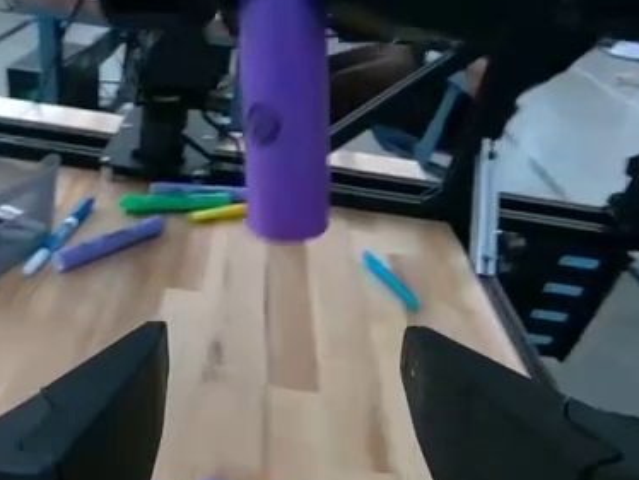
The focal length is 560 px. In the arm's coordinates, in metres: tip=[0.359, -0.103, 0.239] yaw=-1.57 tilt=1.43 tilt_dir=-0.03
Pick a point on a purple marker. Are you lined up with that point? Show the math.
Purple marker: pixel (282, 91)
Going straight down, the gripper lands: below the image
Gap right in the image ≈ -0.011 m
Gap up in the image ≈ 0.020 m
Image right, in the arm's axes = (cos(yaw), sin(yaw)) = (cos(-1.57), sin(-1.57)) = (0.001, -1.000)
Image up, in the arm's axes = (-sin(yaw), cos(yaw)) = (1.000, 0.001)
Move = gap right × image right + gap up × image up = -0.011 × (0.001, -1.000) + 0.020 × (1.000, 0.001) = (0.020, 0.011) m
Target = tip + move = (0.359, -0.103) + (0.020, 0.011) = (0.379, -0.092) m
Distance to move = √(0.020² + 0.011²) = 0.023 m
Lined up (within 0.02 m)? 0.023 ≥ 0.02, so no
